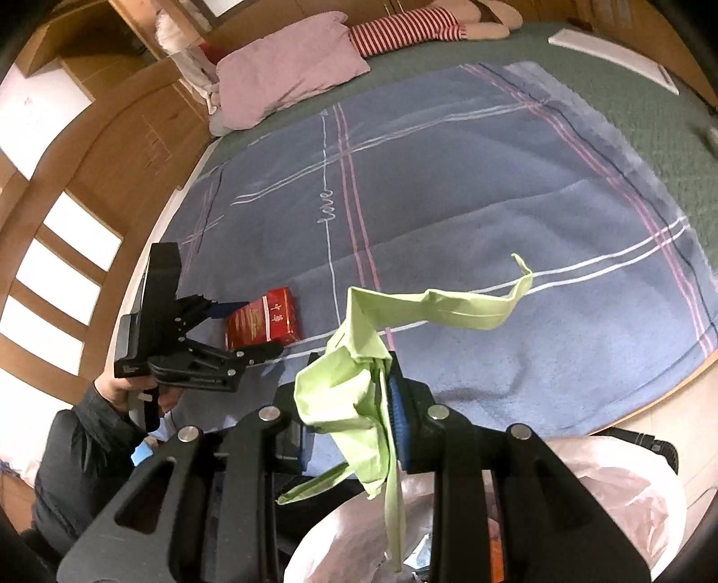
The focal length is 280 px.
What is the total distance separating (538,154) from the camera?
0.27 metres

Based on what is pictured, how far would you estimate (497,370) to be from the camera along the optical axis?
7.62 inches

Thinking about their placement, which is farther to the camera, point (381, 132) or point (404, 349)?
point (381, 132)

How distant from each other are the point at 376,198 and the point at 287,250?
0.13 meters

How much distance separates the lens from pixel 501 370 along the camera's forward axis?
0.631ft

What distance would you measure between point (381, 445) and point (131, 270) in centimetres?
72.7

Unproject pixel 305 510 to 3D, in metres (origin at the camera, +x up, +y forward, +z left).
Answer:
(-0.212, 0.202, 0.048)

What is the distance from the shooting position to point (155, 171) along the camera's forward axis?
61.1 centimetres

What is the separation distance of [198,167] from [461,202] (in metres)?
0.89

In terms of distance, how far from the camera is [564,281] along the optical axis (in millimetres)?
198

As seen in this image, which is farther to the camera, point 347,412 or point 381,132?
point 381,132

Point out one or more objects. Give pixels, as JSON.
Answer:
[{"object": "bag", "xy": [605, 485]}]

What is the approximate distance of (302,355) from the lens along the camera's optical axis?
0.27 m

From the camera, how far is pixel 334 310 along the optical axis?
28.2cm

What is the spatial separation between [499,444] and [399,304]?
70 mm

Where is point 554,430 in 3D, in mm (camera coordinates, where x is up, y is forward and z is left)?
(-107, 151, -153)

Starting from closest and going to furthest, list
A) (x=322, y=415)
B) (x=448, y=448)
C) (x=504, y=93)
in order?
(x=448, y=448)
(x=322, y=415)
(x=504, y=93)

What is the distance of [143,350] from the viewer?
17.9 cm
